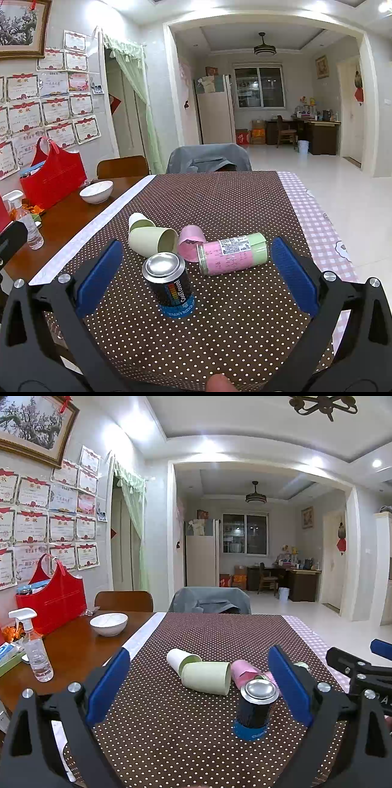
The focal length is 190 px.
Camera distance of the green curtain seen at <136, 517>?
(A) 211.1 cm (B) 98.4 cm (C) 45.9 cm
A

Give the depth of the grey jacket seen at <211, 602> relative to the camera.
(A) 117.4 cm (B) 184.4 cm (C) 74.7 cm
A

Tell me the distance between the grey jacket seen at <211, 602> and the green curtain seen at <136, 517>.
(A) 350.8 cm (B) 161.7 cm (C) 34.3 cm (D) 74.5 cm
B

